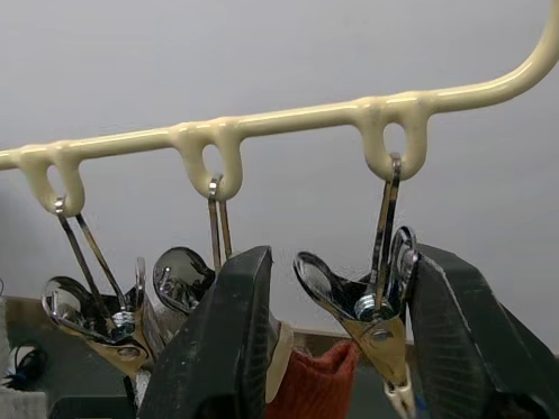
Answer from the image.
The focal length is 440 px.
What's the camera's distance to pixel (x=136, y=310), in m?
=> Around 0.13 m
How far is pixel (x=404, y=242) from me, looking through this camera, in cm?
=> Around 11 cm
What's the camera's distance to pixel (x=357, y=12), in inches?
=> Around 27 in
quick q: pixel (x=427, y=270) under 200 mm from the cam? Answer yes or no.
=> Yes
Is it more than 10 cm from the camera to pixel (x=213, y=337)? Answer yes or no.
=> No
